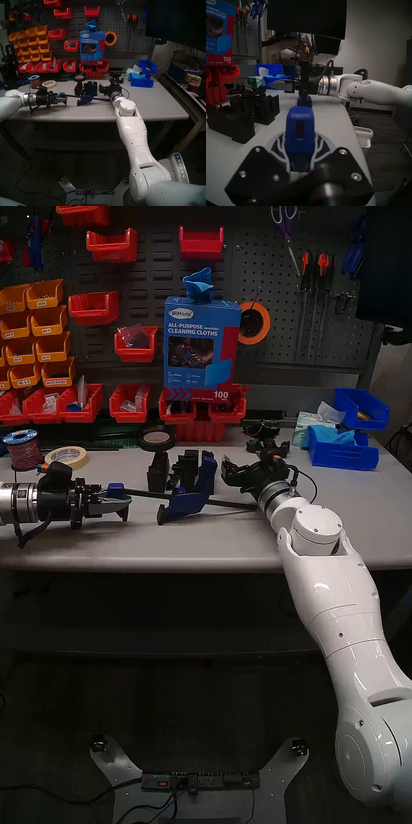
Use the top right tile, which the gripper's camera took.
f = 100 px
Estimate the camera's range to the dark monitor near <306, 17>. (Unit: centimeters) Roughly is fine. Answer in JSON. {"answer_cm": 63}
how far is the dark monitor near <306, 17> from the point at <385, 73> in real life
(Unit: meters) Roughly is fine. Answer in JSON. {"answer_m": 2.50}
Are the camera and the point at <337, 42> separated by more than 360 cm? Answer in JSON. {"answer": false}
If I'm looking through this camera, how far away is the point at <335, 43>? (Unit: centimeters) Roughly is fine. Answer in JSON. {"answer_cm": 207}
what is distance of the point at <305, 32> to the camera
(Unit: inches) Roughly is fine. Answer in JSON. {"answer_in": 26}
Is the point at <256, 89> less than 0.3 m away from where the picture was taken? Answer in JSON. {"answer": false}
